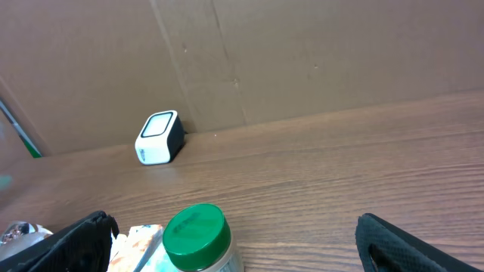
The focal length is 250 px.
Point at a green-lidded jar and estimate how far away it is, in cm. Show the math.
Location: (199, 242)
Edges: (169, 257), (231, 233)
Size in pixels = sqrt((231 - 169)^2 + (257 - 233)^2) = 66 px
Physical size: about 6.2 cm
Depth = focal length * physical size / size in pixels = 250 * 6.2 / 66 = 23.5 cm
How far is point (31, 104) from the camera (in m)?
0.812
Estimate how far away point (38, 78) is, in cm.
75.4
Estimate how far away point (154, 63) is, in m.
0.641
